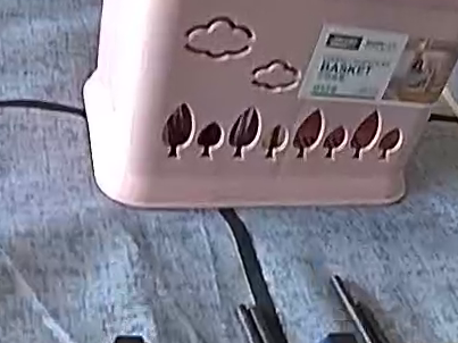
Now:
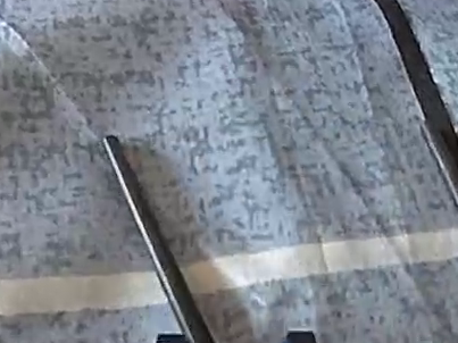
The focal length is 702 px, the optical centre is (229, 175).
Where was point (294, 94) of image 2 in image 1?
[169, 287]
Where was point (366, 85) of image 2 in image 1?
[217, 282]
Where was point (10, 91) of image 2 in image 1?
out of view
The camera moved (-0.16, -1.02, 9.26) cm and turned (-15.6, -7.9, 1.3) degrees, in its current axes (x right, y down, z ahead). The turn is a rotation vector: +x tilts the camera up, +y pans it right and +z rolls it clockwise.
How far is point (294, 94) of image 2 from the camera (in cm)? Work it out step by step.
Match in image 1: (169, 287)
Lens distortion: small
Corrected for the turn = (169, 287) rotated by (15.6, 7.9, -1.3) degrees = (267, 94)
Disparity in x = 267 − 294 = -27 px
Pixels from centre = 267 − 229 = 38 px
Depth = (focal length × move right − pixels from centre × move ahead) ÷ disparity = (702 × (-0.16) − 38 × 9.26) ÷ (-27) = (-112.32 − 351.88) ÷ (-27) = -464.2 ÷ (-27) = 17.2 cm
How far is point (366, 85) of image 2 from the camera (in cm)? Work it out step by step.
Match in image 1: (217, 282)
Lens distortion: small
Corrected for the turn = (217, 282) rotated by (15.6, 7.9, -1.3) degrees = (315, 89)
Disparity in x = 315 − 366 = -51 px
Pixels from centre = 315 − 229 = 86 px
Depth = (focal length × move right − pixels from centre × move ahead) ÷ disparity = (702 × (-0.16) − 86 × 9.26) ÷ (-51) = (-112.32 − 796.36) ÷ (-51) = -908.68 ÷ (-51) = 17.8 cm
